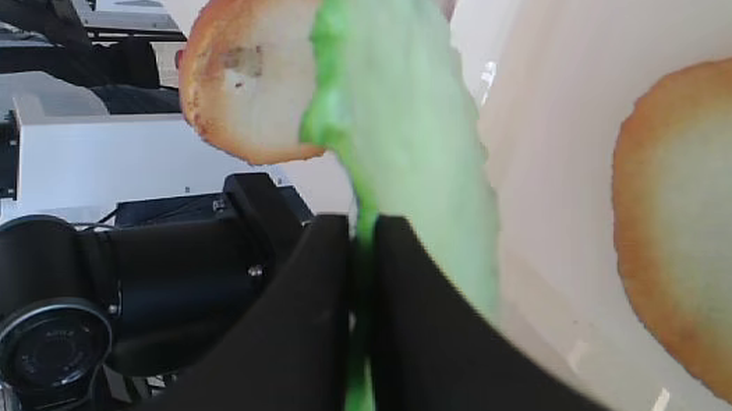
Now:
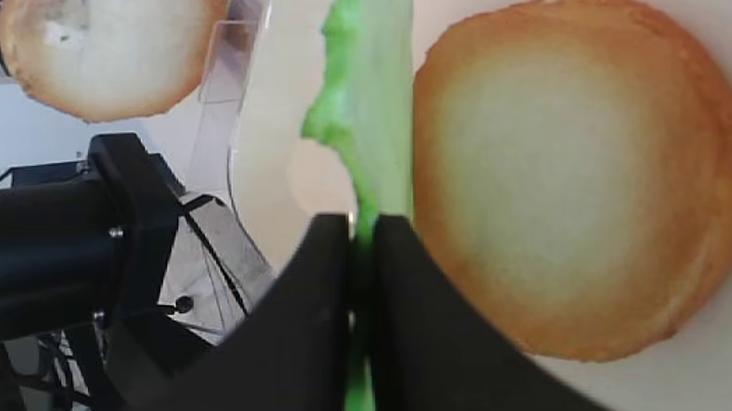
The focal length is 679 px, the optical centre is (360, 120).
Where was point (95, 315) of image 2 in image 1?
hidden
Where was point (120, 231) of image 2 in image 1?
[259, 271]
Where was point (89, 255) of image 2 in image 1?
[228, 293]
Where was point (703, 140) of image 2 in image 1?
out of view
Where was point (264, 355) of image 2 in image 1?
on the gripper
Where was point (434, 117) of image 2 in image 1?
[646, 169]
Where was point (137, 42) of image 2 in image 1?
[301, 88]
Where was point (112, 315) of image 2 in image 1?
hidden
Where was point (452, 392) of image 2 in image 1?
on the gripper
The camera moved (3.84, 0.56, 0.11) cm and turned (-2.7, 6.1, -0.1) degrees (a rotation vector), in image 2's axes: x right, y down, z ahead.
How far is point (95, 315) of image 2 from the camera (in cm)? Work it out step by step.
Same point in image 1: hidden, so can't triangulate
Depth by eye: about 45.3 cm
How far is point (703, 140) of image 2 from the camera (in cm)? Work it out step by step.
Same point in image 1: out of view, so can't triangulate
Depth by eye: about 14.5 cm
